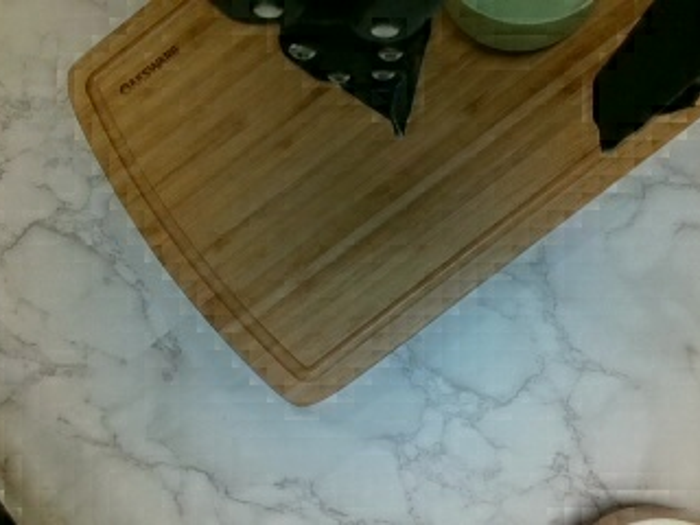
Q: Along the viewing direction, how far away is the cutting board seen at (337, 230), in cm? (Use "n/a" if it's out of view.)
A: 44.8 cm
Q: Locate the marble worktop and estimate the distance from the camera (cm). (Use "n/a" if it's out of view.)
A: (611, 383), 42.9 cm
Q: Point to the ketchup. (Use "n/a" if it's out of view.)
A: n/a
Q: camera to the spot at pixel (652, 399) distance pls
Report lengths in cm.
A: 42.5 cm
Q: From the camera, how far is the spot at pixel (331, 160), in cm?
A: 45.3 cm
